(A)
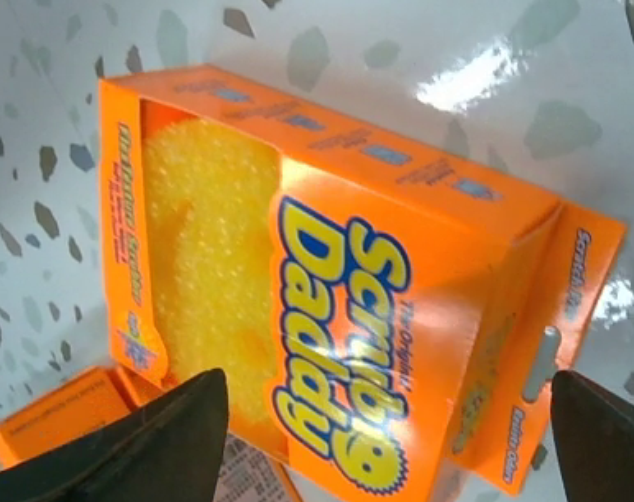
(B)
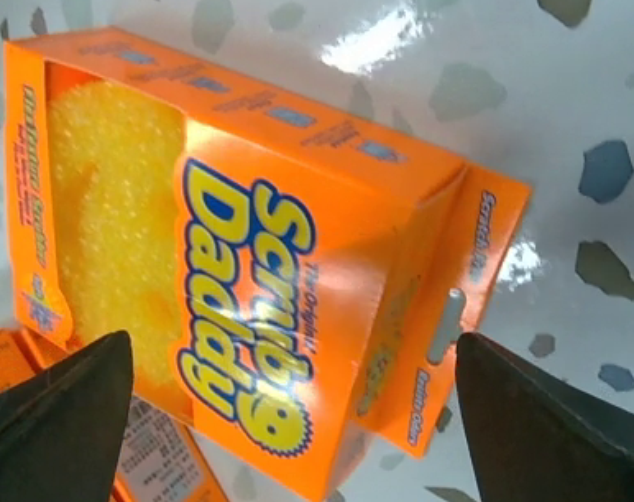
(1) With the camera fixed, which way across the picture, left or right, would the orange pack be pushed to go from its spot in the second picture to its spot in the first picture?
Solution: right
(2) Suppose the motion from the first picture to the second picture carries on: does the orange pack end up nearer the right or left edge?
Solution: left
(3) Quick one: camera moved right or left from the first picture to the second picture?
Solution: right
